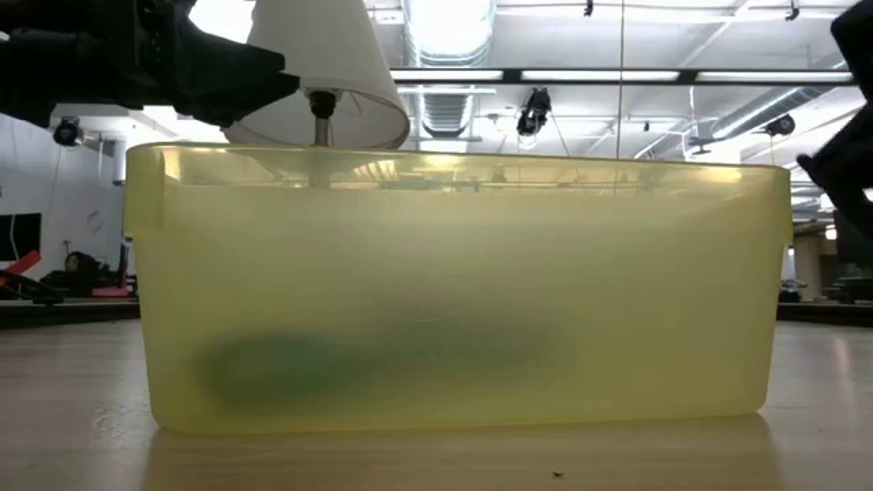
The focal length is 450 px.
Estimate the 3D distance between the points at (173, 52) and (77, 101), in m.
0.124
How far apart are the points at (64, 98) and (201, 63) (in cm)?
12.7
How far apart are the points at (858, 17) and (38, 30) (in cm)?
53.8
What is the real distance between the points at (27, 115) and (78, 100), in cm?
3.7
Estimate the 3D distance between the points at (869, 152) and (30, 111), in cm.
53.5
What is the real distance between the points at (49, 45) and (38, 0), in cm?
4.3
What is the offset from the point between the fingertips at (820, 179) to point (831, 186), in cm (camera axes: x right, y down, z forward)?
0.0, 0.4, -0.5
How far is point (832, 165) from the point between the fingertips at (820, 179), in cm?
0.9
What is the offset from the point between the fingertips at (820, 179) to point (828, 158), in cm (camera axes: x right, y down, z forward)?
0.2, -0.9, -0.2
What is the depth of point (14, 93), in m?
0.340
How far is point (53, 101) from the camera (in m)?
0.362
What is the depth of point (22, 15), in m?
0.350
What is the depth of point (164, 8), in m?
0.356
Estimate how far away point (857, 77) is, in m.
0.260
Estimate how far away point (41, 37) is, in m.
0.338
